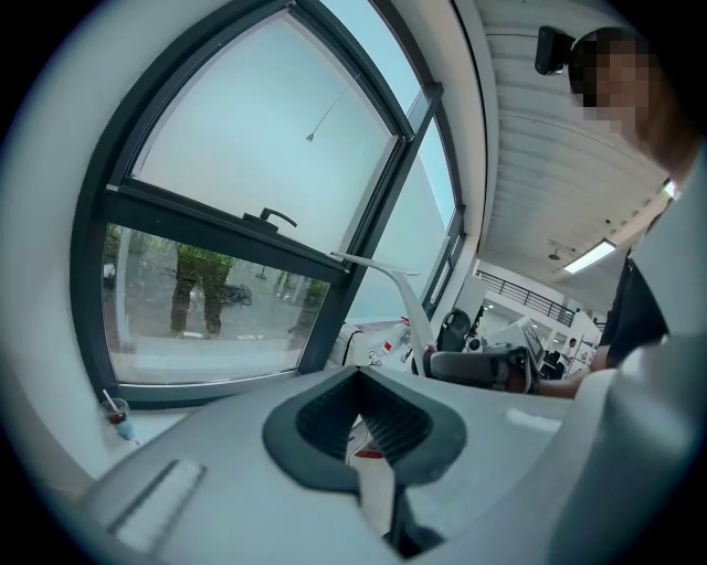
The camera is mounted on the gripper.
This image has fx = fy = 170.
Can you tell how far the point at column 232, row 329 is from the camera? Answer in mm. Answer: 556 millimeters.
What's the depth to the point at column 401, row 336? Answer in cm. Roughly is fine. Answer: Roughly 152 centimeters from the viewpoint.
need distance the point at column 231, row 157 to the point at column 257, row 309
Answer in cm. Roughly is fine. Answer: Somewhere around 54 centimeters.
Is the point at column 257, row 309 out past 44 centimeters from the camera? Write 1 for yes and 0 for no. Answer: 1
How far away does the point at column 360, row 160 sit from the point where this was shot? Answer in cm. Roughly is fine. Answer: Around 64 centimeters.
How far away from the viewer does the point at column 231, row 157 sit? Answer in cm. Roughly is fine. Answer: Estimated at 33 centimeters.
